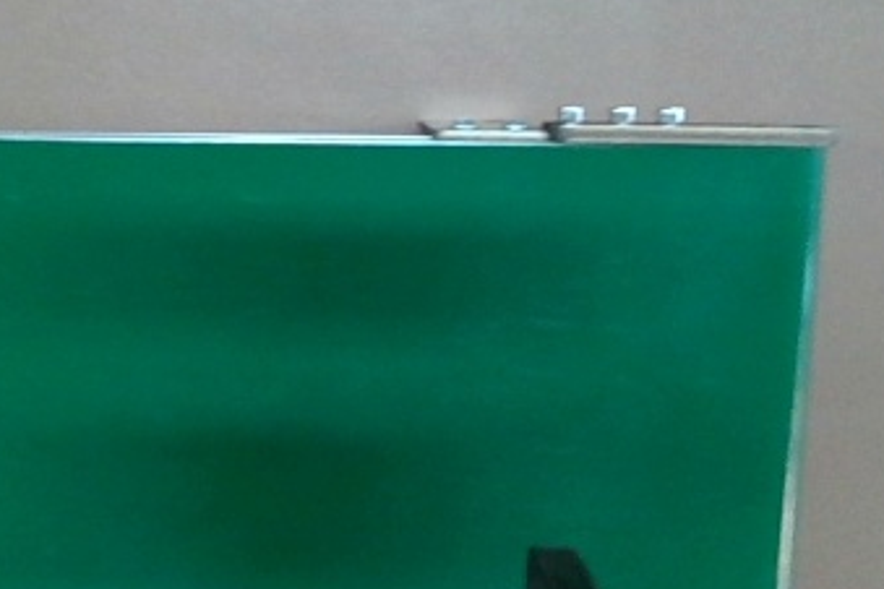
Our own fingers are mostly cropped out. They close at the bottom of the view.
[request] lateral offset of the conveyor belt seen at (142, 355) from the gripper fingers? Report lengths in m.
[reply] left by 0.037 m
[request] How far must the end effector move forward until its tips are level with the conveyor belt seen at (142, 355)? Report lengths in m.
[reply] approx. 0.143 m
